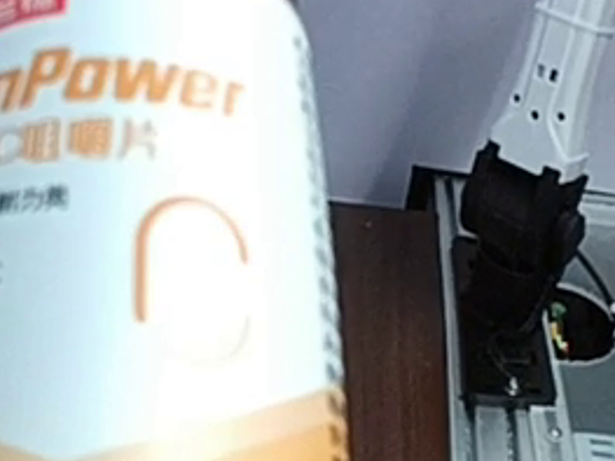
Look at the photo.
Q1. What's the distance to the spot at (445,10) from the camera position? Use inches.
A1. About 27.9 inches from the camera.

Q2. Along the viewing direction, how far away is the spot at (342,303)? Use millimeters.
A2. 637 millimeters, roughly.

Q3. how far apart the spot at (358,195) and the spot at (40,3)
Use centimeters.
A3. About 74.9 centimeters apart.

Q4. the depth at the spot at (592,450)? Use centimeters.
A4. The camera is 51.8 centimeters from the spot at (592,450).

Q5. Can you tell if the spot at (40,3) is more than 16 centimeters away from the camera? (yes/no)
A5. no

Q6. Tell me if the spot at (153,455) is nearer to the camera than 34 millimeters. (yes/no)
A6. no

